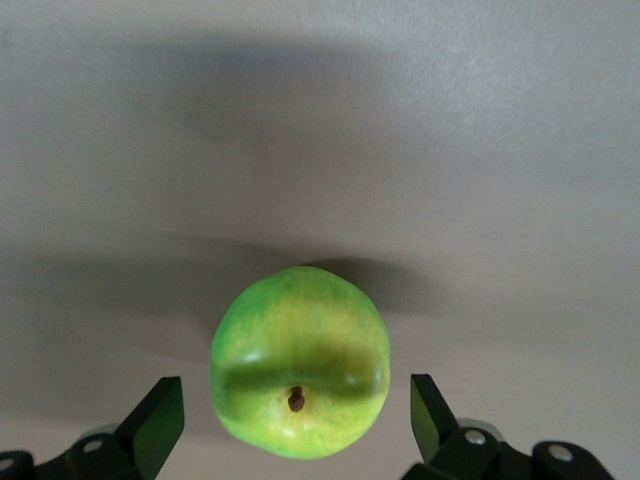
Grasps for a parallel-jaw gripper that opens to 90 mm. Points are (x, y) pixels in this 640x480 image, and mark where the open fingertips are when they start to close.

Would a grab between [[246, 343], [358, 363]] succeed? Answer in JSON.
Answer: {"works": false, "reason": "too_narrow"}

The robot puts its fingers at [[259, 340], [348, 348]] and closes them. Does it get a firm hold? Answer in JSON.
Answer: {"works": false, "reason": "too_narrow"}

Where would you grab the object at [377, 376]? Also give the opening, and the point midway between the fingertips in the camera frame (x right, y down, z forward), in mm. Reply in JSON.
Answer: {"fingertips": [[204, 340], [400, 366]], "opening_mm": 90, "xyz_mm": [-9, 51, 175]}

